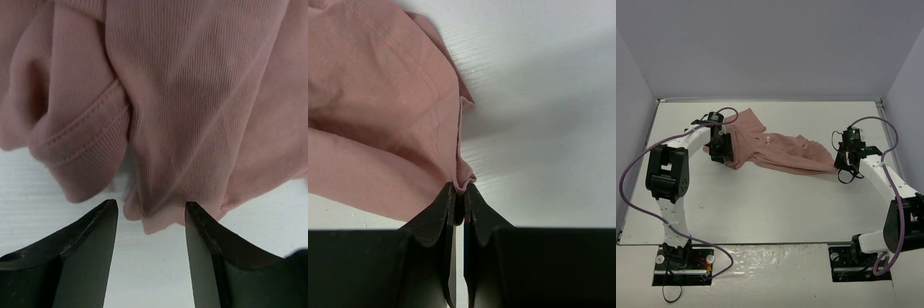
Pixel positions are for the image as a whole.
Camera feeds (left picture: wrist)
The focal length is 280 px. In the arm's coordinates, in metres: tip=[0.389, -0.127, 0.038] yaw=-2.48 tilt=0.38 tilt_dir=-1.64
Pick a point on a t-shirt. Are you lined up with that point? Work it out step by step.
T-shirt: pixel (220, 92)
Where the gripper would land: (151, 206)
Error right in the image: about 0.026 m
Error up in the image: about 0.065 m
Image right, in the arm's axes = (cos(yaw), sin(yaw)) = (cos(-2.48), sin(-2.48)) = (-0.789, -0.614)
Image up, in the arm's axes = (-sin(yaw), cos(yaw)) = (0.614, -0.789)
Move = error right * image right + error up * image up = 0.026 * (-0.789, -0.614) + 0.065 * (0.614, -0.789) = (0.019, -0.067) m
New position = tip + move = (0.389, -0.127) + (0.019, -0.067) = (0.408, -0.194) m
Length of the move = sqrt(0.019^2 + (-0.067)^2) = 0.070 m
Lined up (within 0.02 m)? 0.070 >= 0.02, so no
